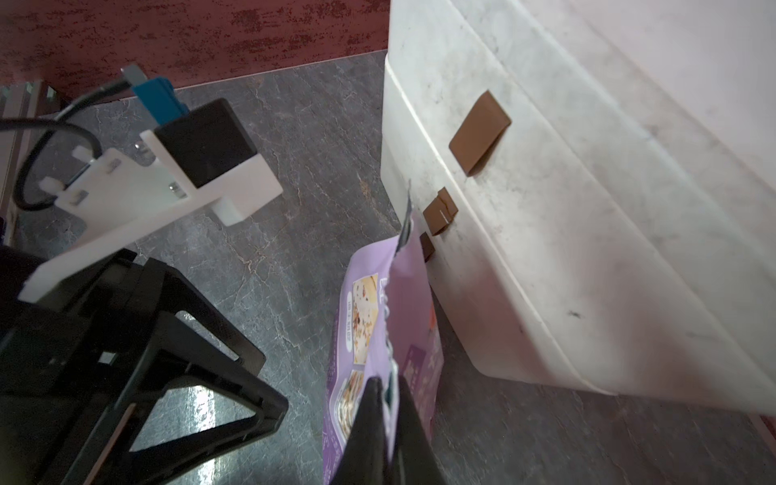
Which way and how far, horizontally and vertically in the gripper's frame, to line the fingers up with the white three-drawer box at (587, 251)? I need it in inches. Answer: right by 3.2 in; up by 1.4 in
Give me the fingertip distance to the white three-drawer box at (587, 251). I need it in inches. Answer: about 3.7 in
